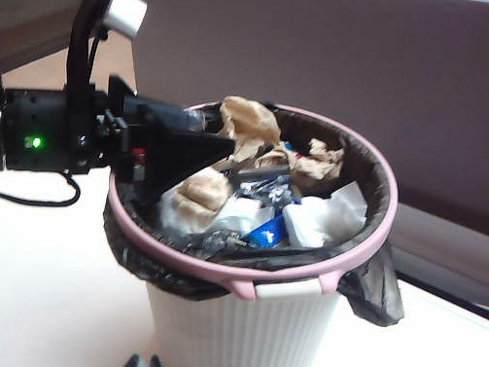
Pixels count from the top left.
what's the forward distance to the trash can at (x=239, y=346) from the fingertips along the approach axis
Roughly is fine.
About 20 cm.

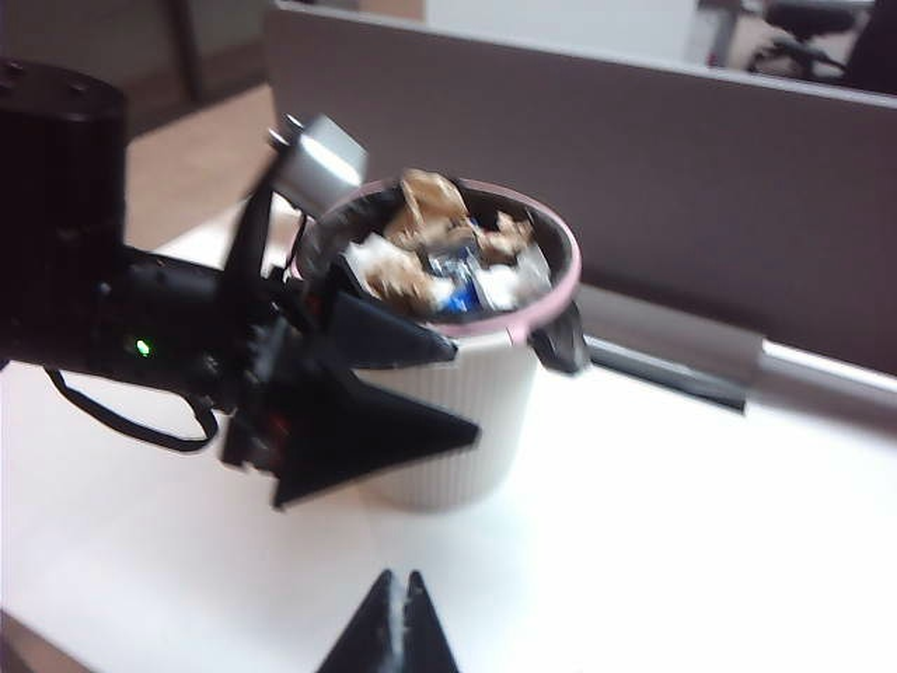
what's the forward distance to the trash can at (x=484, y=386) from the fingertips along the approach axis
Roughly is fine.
About 36 cm.

